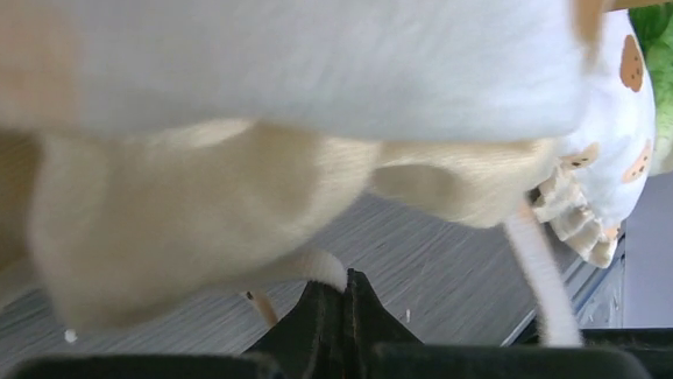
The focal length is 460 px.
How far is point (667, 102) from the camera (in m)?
0.41
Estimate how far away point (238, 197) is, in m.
0.06
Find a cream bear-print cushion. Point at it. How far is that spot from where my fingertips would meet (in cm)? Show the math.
Where the fingertips would meet: at (341, 280), depth ≈ 14.9 cm
Cream bear-print cushion: at (592, 191), depth ≈ 36.2 cm
Forward = object depth - fingertip depth = 36.2 - 14.9 = 21.3 cm
Right of the fingertips ≈ 19.5 cm
Down from the fingertips ≈ -4.4 cm
Distance = √(forward² + right² + down²) = √(21.3² + 19.5² + (-4.4)²) = 29.2 cm
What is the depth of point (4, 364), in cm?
14.2
